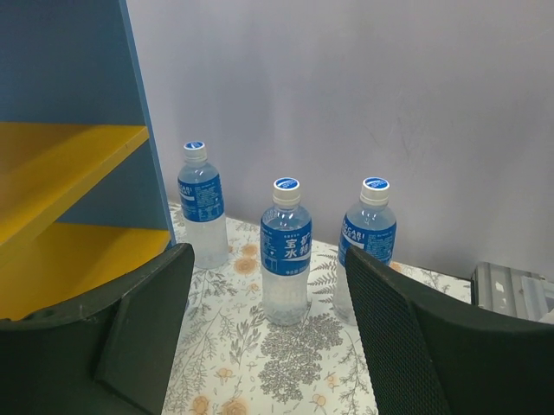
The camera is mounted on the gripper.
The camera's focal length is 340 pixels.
the plastic bottle seen at x=199, y=181 depth along approach from fingertips - 10 in.
left/right shift for the plastic bottle seen at x=199, y=181 - Left: 4 in.
the yellow board seen at x=72, y=258 offset from gripper (L/R) - Left: 9 in.
